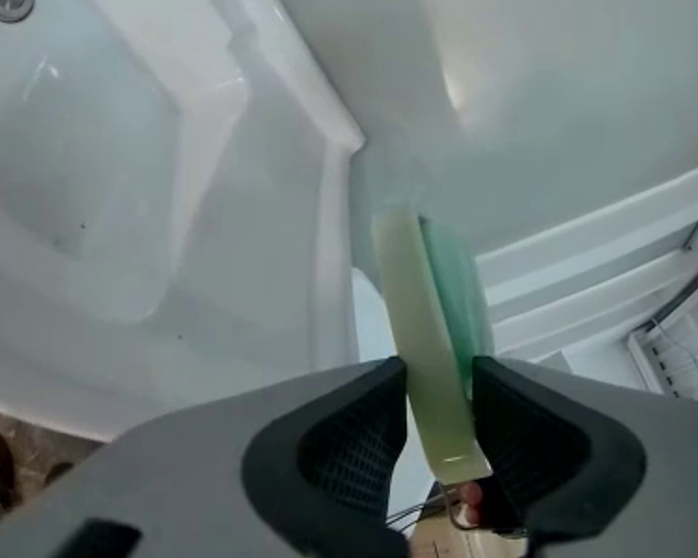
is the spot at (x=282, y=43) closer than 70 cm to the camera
yep
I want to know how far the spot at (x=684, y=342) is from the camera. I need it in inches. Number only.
66.4
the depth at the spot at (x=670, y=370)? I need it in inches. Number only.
81.6
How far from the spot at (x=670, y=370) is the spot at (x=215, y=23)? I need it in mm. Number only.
4743
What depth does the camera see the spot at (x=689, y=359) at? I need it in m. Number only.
1.660
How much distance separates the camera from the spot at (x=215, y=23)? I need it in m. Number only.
0.258
